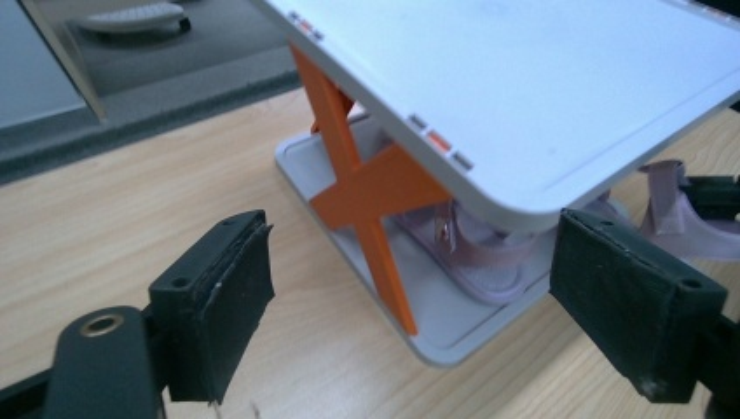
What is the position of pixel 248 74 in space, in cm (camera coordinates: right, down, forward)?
(-50.3, -56.1, 156.0)

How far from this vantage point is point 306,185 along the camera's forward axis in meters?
0.349

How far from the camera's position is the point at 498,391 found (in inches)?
9.88

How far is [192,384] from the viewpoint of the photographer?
0.067m

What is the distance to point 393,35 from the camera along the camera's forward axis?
0.205 meters

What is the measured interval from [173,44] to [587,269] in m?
1.983

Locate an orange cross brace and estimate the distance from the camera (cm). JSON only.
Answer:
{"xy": [370, 187], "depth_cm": 21.5}

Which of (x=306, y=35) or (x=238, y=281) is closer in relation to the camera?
(x=238, y=281)

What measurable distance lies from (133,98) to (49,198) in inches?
51.11

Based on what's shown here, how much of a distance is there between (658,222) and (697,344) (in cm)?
25.4

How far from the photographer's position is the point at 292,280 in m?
0.296

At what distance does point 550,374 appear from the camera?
26.0 cm

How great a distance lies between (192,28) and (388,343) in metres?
1.966

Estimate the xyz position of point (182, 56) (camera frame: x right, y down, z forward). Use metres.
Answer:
(-0.807, -0.658, 1.616)

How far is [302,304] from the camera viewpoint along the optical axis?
28.3cm

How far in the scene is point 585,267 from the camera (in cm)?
8.5

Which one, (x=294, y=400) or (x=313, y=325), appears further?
(x=313, y=325)

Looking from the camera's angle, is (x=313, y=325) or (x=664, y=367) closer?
(x=664, y=367)
